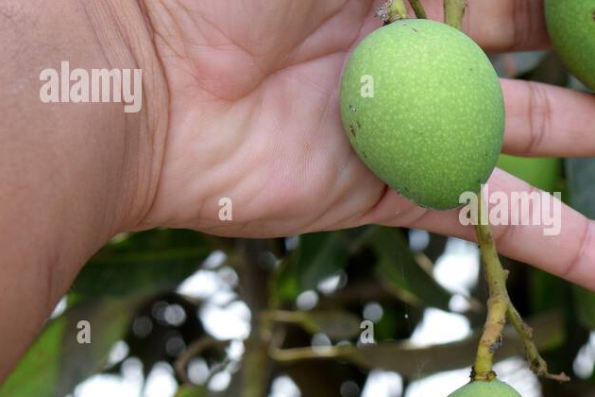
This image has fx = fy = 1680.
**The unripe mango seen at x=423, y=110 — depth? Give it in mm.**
I'd say 312 mm.

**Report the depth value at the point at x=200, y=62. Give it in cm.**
Approximately 37.9 cm.

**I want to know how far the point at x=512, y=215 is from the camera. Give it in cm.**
Looks like 40.0 cm.

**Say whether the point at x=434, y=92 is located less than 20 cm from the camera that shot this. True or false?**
False.

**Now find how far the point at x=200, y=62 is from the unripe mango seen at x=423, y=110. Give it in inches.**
Estimated: 3.4 in.

